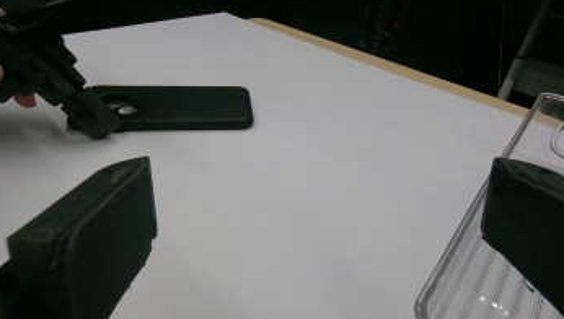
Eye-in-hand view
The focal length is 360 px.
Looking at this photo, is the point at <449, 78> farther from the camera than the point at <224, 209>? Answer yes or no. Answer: Yes.
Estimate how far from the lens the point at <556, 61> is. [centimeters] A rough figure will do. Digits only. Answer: 148
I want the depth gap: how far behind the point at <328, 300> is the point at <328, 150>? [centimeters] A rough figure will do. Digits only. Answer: 12
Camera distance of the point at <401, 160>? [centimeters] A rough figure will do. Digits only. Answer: 31
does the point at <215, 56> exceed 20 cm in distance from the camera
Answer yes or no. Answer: Yes.
